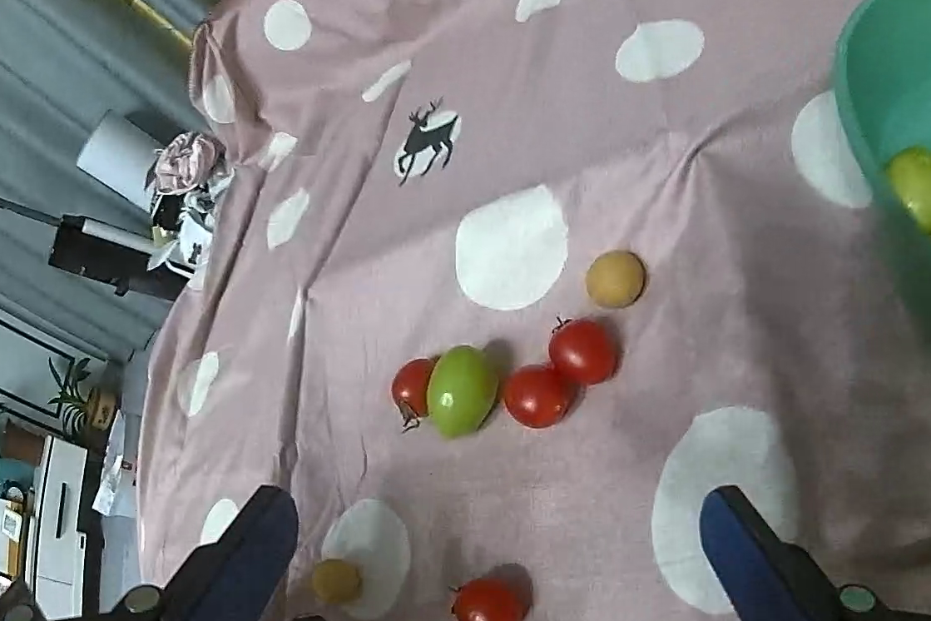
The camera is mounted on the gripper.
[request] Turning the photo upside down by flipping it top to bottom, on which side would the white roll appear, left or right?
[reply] Left
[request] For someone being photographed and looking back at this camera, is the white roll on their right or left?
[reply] Right
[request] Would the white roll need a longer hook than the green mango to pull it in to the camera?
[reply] Yes
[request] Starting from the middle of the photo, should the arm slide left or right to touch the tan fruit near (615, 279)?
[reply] Right
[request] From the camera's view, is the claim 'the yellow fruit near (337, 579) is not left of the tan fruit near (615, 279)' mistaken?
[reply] Yes
